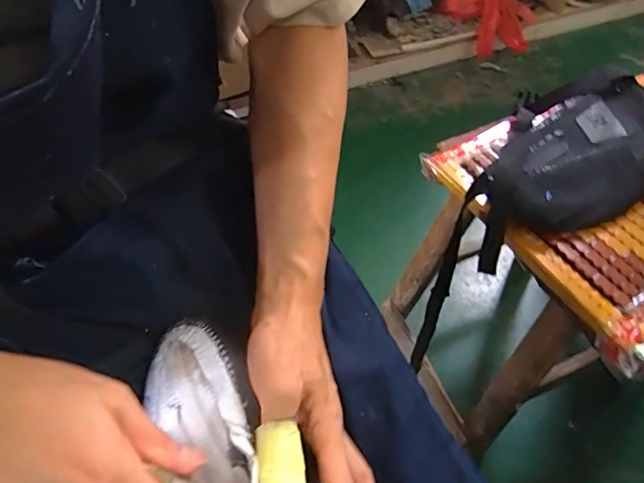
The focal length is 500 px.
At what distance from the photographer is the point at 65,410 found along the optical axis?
10.60 inches

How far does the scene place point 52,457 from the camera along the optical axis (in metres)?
0.26

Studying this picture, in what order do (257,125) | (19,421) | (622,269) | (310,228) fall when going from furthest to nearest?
(622,269) → (257,125) → (310,228) → (19,421)

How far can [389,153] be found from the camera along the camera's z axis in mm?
1400

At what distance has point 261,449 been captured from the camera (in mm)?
312

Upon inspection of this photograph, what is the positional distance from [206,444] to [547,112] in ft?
2.14

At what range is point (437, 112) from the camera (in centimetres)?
145.9

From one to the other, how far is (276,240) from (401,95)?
1288 millimetres

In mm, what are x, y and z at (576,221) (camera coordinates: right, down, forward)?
(317, -25, 625)

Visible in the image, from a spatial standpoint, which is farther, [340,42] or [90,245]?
[340,42]

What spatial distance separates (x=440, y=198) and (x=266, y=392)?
1042mm

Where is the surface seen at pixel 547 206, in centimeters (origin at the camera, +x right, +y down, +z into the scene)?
(27.6, -4.3, 61.2)

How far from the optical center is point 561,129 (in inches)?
27.21

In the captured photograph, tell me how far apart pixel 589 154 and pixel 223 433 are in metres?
0.56

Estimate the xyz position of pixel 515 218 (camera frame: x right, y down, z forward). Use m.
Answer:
(0.237, -0.028, 0.615)

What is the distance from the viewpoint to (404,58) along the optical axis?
5.170 ft

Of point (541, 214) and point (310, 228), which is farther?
point (541, 214)

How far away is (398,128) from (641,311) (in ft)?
3.26

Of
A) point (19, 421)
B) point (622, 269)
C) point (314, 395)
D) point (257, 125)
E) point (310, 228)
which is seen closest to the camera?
point (19, 421)

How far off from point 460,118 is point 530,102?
696 millimetres

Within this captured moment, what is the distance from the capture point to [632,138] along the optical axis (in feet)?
2.12

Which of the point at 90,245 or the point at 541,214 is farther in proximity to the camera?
the point at 541,214

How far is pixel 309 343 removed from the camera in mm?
347
